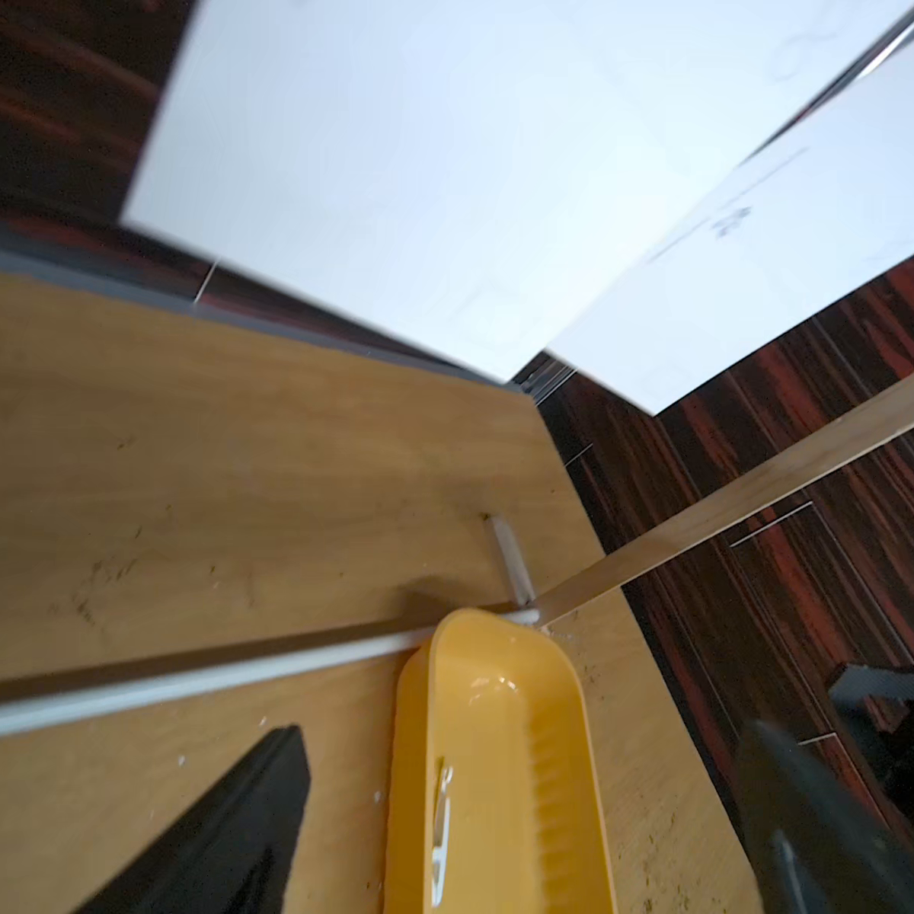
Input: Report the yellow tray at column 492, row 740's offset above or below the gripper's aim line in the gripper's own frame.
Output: 11.8 inches down
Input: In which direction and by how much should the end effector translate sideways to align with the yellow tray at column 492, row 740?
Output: 0.7 inches to the left
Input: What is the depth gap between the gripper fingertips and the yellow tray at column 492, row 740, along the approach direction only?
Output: approximately 8.7 inches
